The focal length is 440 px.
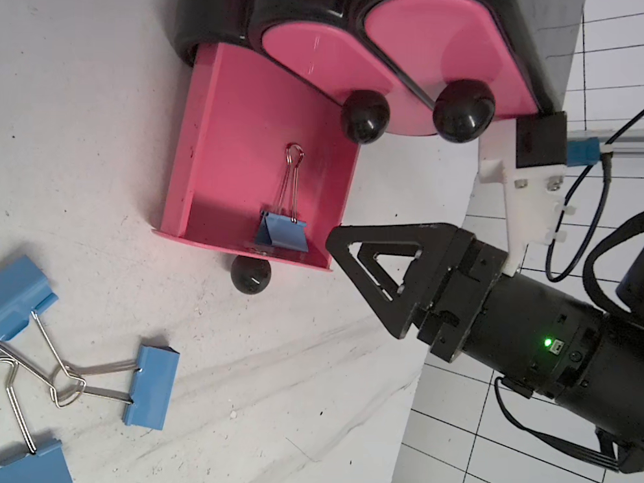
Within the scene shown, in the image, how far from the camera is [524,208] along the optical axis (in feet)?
0.978

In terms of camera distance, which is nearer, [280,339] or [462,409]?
[280,339]

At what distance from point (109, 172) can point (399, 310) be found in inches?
7.15

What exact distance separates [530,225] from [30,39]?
0.967 ft

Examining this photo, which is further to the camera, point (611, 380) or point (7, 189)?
point (611, 380)

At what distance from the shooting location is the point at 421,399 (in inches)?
33.86

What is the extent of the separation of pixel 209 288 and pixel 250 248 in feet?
0.157

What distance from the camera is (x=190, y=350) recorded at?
0.316 meters

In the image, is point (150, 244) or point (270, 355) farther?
point (270, 355)

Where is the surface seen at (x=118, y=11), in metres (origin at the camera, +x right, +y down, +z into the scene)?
(-0.114, -0.119, 0.237)

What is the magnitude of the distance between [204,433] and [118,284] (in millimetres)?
154

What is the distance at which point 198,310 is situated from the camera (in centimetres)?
31.8

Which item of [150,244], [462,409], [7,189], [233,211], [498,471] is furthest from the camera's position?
[462,409]

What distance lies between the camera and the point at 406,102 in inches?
12.25

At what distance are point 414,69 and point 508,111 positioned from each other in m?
0.070

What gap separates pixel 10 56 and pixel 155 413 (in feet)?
0.699

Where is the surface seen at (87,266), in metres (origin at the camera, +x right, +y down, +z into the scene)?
(-0.137, 0.014, 0.234)

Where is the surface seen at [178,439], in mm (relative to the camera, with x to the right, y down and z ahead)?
(-112, 146, 314)

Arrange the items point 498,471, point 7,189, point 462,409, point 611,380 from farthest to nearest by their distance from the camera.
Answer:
point 462,409, point 498,471, point 611,380, point 7,189

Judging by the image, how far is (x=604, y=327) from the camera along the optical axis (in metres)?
0.244

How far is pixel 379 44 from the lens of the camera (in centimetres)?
23.5

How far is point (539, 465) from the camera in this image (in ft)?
2.417

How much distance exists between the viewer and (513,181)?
29.5 cm
